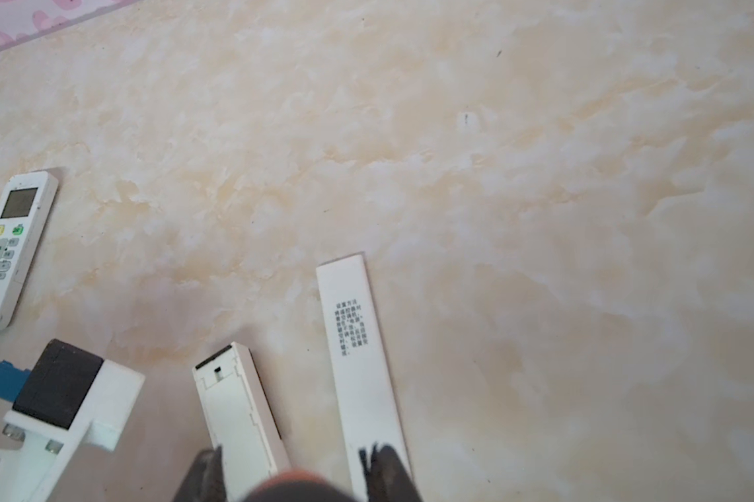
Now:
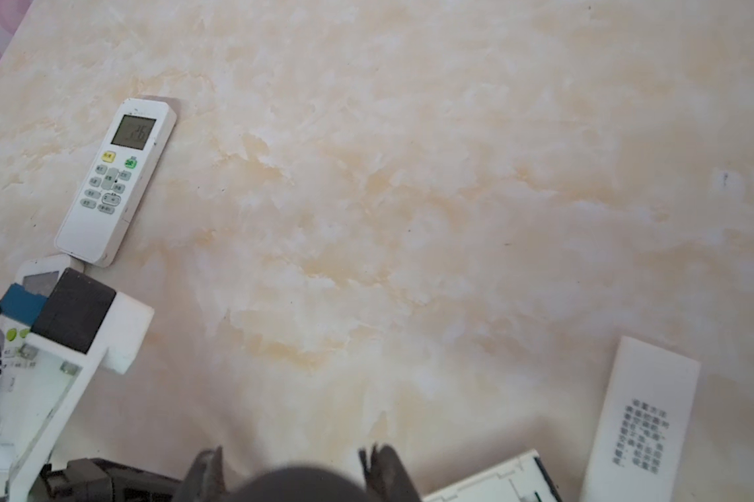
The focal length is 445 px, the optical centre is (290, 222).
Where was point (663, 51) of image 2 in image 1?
[415, 38]
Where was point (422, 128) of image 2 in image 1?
[255, 138]
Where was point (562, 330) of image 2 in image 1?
[370, 265]
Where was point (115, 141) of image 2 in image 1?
[3, 215]
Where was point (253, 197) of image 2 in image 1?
[128, 231]
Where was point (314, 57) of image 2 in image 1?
[168, 104]
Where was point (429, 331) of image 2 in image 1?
[274, 298]
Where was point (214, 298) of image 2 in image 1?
[101, 327]
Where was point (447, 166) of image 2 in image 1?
[275, 163]
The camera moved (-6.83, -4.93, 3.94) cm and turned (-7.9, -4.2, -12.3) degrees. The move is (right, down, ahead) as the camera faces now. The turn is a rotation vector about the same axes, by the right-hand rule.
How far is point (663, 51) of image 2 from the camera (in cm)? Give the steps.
Match in image 1: (415, 38)
Lens distortion: small, but non-square pixels can throw off triangulation
Depth: about 24.5 cm
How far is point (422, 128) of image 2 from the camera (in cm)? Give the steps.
Match in image 1: (255, 138)
Lens distortion: small
Without the rotation = (255, 138) rotated by (7.9, 4.2, 12.3) degrees = (313, 71)
Shift in x = 313 - 422 = -109 px
Pixels from centre = 313 - 290 = 23 px
Depth = (focal length * move right - pixels from centre * move ahead) / shift = (445 * (-6.83) - 23 * 3.94) / (-109) = (-3039.35 - 90.62) / (-109) = -3129.97 / (-109) = 28.7 cm
